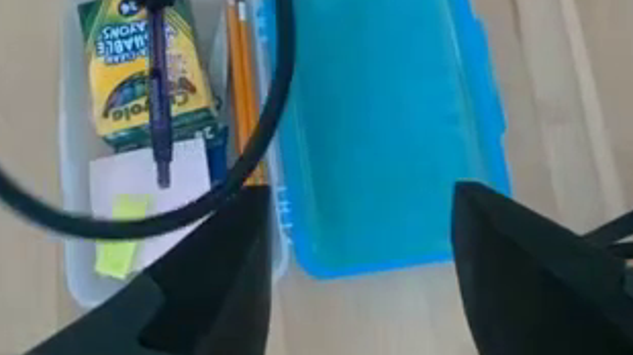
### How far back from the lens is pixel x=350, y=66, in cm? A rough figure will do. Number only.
45

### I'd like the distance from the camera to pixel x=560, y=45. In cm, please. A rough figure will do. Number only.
47

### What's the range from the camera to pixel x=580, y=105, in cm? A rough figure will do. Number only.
46

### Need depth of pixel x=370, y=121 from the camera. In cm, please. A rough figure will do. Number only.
45

